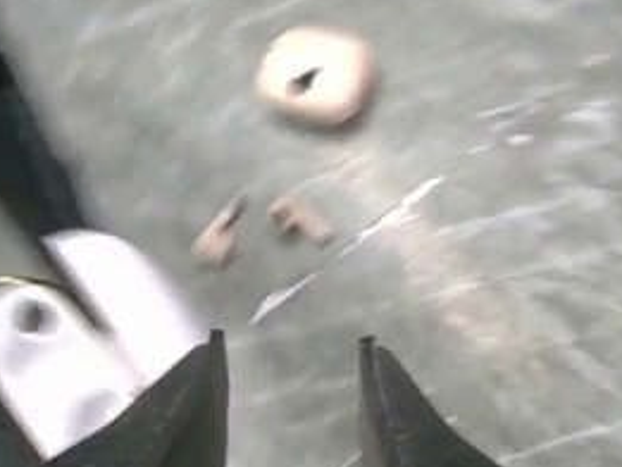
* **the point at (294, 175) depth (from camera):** 0.464 m
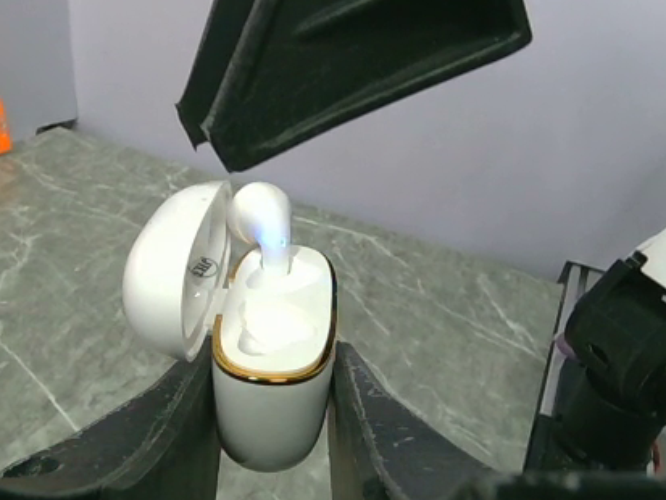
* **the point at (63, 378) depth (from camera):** 0.472 m
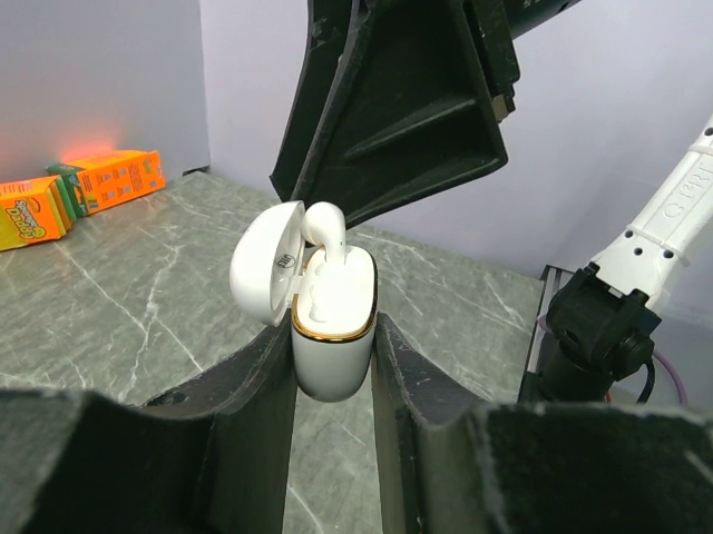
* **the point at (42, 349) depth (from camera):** 0.458 m
